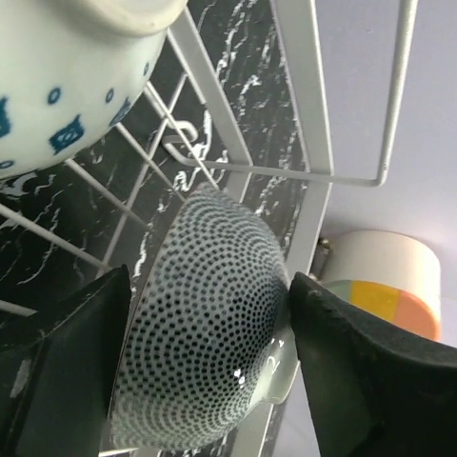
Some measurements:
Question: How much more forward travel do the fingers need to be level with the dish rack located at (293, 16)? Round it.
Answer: Around 0.07 m to go.

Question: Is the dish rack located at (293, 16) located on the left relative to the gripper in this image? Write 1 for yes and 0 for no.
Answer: 0

